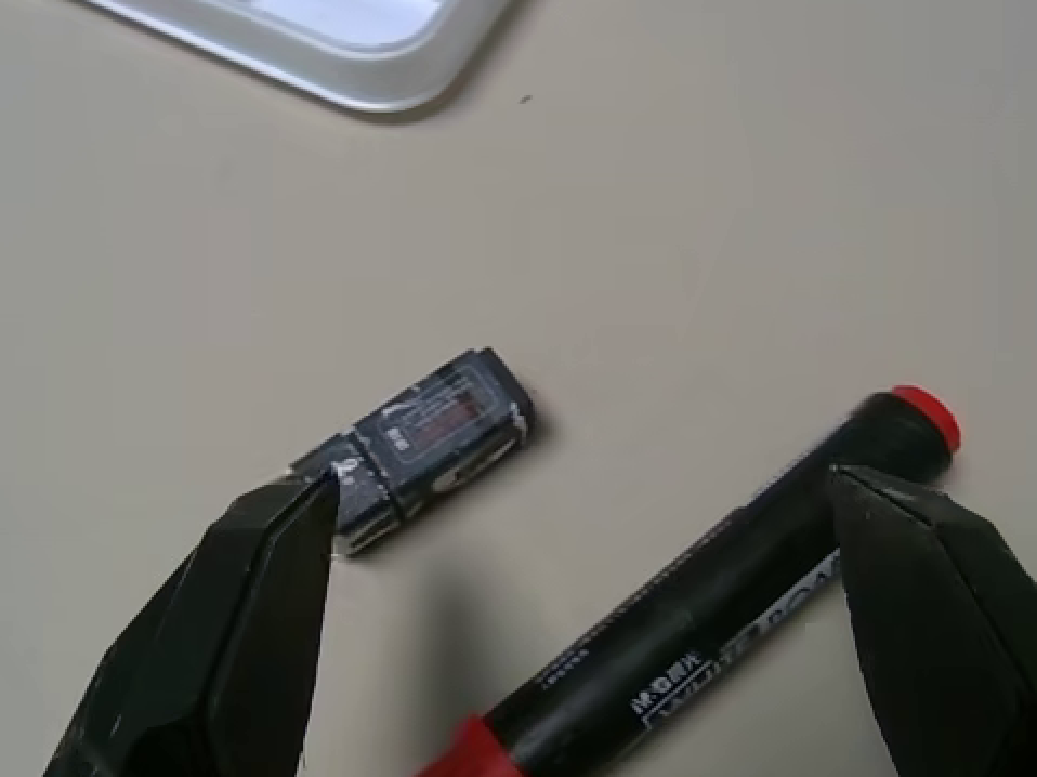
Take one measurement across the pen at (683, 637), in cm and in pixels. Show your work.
Real size: about 1.8 cm
Endpoints: (643, 587), (716, 678)
Apparent size = sqrt((716 - 643)^2 + (678 - 587)^2) = 117 px
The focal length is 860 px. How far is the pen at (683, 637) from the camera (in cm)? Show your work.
Distance = focal length * real size / apparent size = 860 * 1.8 / 117 = 13.2 cm
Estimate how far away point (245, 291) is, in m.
0.168
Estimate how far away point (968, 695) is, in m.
0.083
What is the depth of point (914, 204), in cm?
16.5
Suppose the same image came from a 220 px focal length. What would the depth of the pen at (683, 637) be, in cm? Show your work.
Distance = focal length * real size / apparent size = 220 * 1.8 / 117 = 3.4 cm
